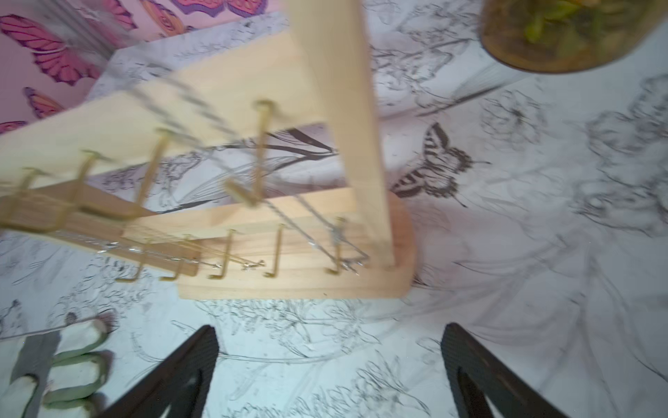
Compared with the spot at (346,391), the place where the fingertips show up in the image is higher.
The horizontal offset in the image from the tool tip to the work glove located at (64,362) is 306 mm left.
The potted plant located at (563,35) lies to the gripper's right.
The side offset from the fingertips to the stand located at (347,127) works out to 4 mm right.
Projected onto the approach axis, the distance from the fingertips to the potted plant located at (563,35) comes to 176 mm.
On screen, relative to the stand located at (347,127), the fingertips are lower.
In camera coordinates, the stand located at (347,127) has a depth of 63 mm.
